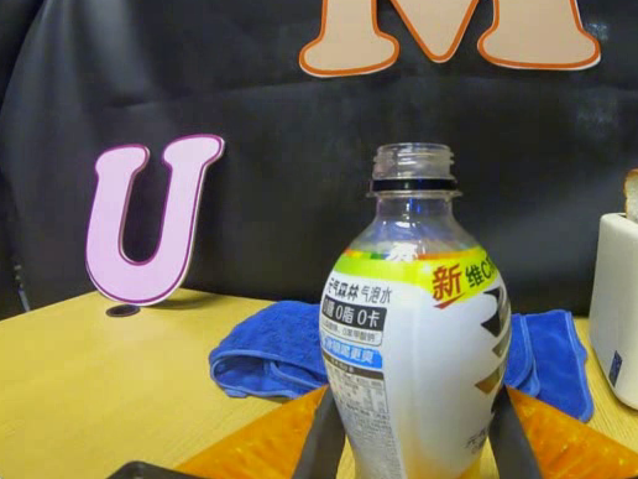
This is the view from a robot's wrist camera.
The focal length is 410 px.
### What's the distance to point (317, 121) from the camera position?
About 49.2 cm.

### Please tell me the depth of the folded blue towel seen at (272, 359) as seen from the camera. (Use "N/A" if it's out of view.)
About 33.0 cm.

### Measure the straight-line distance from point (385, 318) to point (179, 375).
About 35.3 cm.

